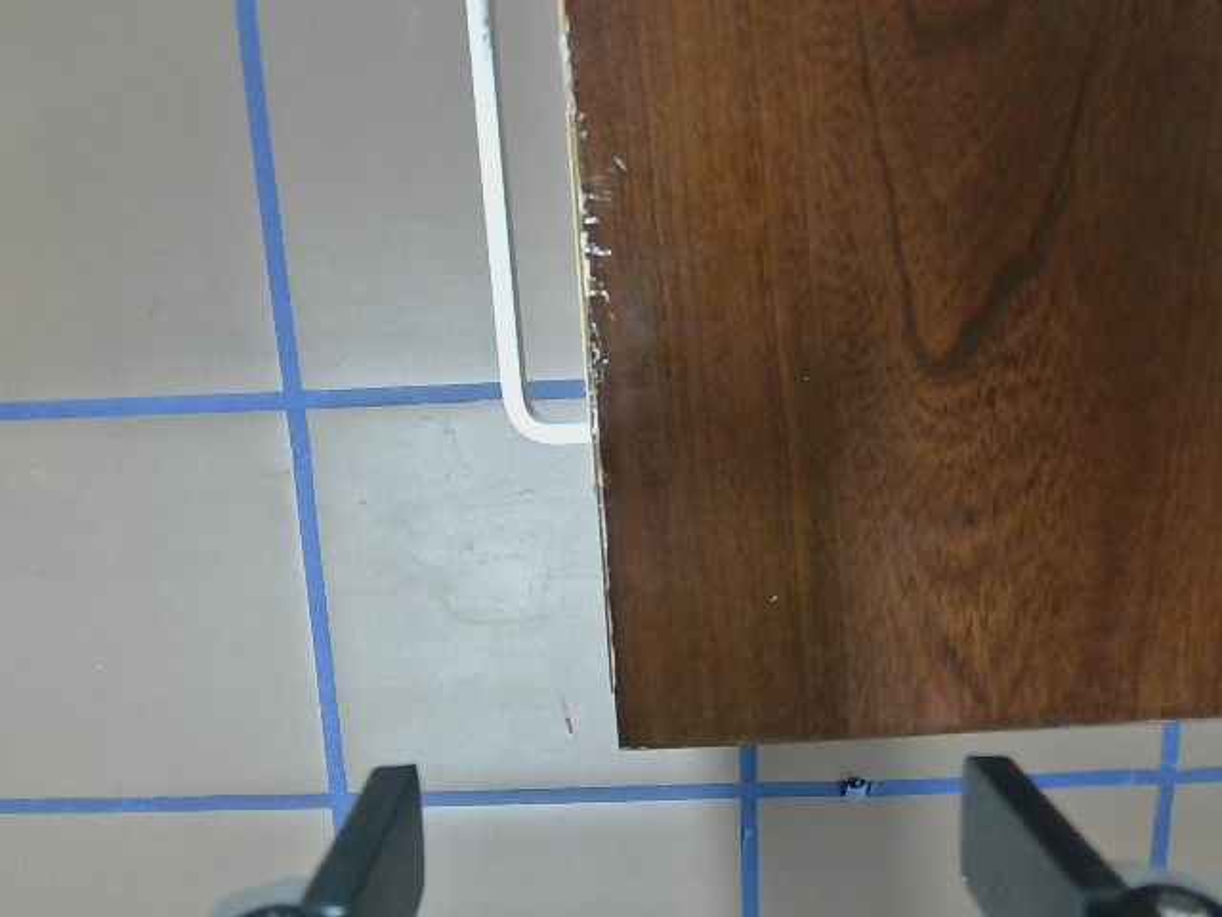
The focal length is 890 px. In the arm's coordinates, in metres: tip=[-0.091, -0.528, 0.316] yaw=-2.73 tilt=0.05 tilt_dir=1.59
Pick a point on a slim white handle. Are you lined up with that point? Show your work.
Slim white handle: pixel (558, 434)
Spot straight below the gripper: (666, 590)
Gap right in the picture ≈ -0.037 m
Gap up in the picture ≈ 0.041 m
Picture right, in the arm's axes = (cos(yaw), sin(yaw)) = (cos(-2.73), sin(-2.73)) = (-0.916, -0.400)
Picture up, in the arm's axes = (-sin(yaw), cos(yaw)) = (0.400, -0.916)
Move = gap right × picture right + gap up × picture up = -0.037 × (-0.916, -0.400) + 0.041 × (0.400, -0.916) = (0.050, -0.023) m
Goal = tip + move = (-0.091, -0.528) + (0.050, -0.023) = (-0.041, -0.551) m
Distance to move = √(0.050² + (-0.023)²) = 0.055 m
Lined up (within 0.02 m)? 0.055 ≥ 0.02, so no
